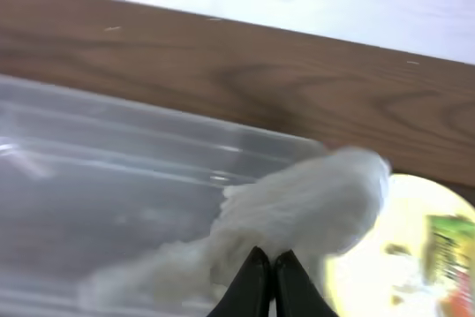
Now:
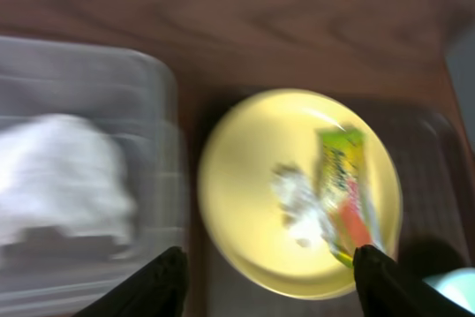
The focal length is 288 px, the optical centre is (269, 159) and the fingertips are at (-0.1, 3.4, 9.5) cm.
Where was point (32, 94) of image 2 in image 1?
[218, 157]
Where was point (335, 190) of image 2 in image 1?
[446, 280]
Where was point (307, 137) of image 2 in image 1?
[419, 221]
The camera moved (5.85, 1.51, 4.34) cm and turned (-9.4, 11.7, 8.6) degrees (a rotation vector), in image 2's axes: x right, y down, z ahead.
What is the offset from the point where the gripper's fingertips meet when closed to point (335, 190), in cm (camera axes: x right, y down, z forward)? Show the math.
Match in image 1: (446, 280)
Lens distortion: small
Corrected for the turn = (446, 280) rotated by (9.4, -11.7, -8.6) degrees = (378, 199)
Shift in x = 378 - 335 = 43 px
Pixels from centre = 378 - 269 = 109 px
Depth = (focal length * move right - pixels from centre * move ahead) / shift = (288 * 5.85 - 109 * 4.34) / 43 = (1684.8 - 473.06) / 43 = 1211.74 / 43 = 28.2 cm
Right of the camera = (x - centre x) * depth / focal length = (335 - 269) * 28.2 / 288 = 6.5 cm
Down from the camera = (y - centre y) * depth / focal length = (190 - 159) * 28.2 / 288 = 3.0 cm
From the fingertips = (right, down, depth) - fingertips = (6.5, 3.0, 28.2) - (-0.1, 3.4, 9.5) = (6.6, -0.4, 18.7) cm
Between the fingers? no
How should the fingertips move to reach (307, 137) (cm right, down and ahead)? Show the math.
Match in image 1: (419, 221)
Lens distortion: small
Corrected for the turn = (419, 221) rotated by (9.4, -11.7, -8.6) degrees = (352, 153)
Shift in x = 352 - 307 = 45 px
Pixels from centre = 352 - 269 = 83 px
Depth = (focal length * move right - pixels from centre * move ahead) / shift = (288 * 5.85 - 83 * 4.34) / 45 = (1684.8 - 360.22) / 45 = 1324.58 / 45 = 29.4 cm
Right of the camera = (x - centre x) * depth / focal length = (307 - 269) * 29.4 / 288 = 3.9 cm
Down from the camera = (y - centre y) * depth / focal length = (137 - 159) * 29.4 / 288 = -2.2 cm
From the fingertips = (right, down, depth) - fingertips = (3.9, -2.2, 29.4) - (-0.1, 3.4, 9.5) = (4.0, -5.6, 19.9) cm
Between the fingers? no
